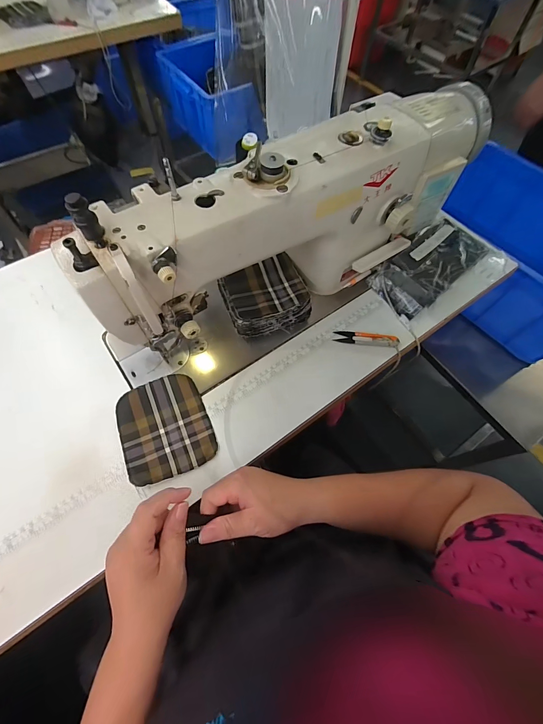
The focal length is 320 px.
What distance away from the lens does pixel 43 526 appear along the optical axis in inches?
14.86

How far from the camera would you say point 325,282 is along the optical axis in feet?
1.716

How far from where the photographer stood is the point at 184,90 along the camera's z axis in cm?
98.4

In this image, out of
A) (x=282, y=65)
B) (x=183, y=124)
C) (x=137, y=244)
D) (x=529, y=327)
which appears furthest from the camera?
(x=183, y=124)

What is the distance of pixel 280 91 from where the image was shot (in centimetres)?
57.4

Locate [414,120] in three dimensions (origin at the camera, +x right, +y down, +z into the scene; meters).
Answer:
(0.178, -0.301, 0.392)

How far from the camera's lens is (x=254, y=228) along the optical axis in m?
0.337

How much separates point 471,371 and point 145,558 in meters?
0.846

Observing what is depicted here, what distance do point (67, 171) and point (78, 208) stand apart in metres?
1.563

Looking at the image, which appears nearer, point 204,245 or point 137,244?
point 137,244

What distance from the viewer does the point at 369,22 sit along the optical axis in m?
1.711

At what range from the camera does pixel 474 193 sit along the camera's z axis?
983 millimetres

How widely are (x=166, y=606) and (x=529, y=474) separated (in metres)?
1.364

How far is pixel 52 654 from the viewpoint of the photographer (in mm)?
607

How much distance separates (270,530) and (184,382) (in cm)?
23.8

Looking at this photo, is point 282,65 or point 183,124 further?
point 183,124

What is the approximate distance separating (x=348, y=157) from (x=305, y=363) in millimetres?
271

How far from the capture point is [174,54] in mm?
1018

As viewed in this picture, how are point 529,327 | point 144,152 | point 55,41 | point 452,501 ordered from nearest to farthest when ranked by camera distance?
1. point 452,501
2. point 529,327
3. point 55,41
4. point 144,152

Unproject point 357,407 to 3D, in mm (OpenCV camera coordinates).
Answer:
(304, 161, 1116)

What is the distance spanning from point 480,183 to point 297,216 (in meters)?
0.937

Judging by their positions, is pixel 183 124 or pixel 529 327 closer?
pixel 529 327

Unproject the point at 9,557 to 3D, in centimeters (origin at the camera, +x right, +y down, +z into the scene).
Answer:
(-30.2, 22.5, 36.3)
